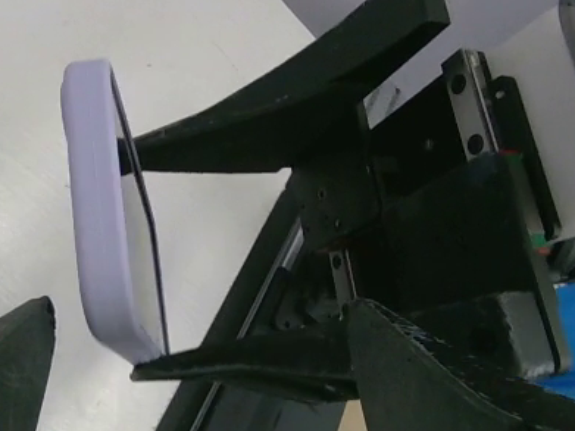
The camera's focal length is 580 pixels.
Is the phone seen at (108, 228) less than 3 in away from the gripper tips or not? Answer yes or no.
Yes
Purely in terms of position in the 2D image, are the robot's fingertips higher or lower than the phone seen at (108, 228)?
Lower
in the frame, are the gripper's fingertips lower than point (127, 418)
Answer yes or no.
No
